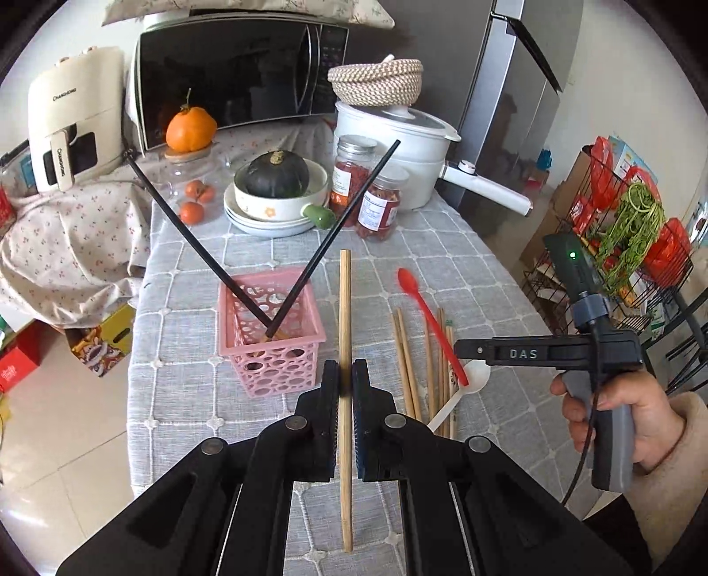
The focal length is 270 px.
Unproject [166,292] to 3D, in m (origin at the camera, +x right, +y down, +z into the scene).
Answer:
(-0.240, -0.009, 0.305)

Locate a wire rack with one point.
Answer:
(629,248)

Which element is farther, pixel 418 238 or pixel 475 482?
pixel 418 238

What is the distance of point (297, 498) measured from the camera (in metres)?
0.189

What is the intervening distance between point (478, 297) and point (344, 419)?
33.9 cm

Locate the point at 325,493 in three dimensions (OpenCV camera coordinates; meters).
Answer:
(-0.018, 0.173, 0.197)

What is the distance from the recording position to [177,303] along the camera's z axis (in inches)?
11.75

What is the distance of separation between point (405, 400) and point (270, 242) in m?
0.290

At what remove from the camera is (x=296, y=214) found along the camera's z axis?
376mm

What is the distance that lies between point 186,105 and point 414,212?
46.1cm

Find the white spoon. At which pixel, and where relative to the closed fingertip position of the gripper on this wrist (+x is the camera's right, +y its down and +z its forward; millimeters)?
(478, 377), offset (162, 61, 165)

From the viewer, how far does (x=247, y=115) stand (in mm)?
450

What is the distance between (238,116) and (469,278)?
0.549 meters

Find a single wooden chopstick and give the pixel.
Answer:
(345,306)

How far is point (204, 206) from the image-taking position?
428mm

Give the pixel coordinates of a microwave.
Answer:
(235, 75)

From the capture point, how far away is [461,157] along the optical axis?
1.884 ft

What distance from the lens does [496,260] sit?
1.526 feet

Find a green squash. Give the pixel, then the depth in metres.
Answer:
(277, 175), 0.353 metres

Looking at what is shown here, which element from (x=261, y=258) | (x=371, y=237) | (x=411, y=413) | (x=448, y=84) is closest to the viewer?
(x=411, y=413)

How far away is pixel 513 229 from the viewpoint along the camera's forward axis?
1234mm

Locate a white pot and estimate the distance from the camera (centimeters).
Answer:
[420,164], 42.1 centimeters
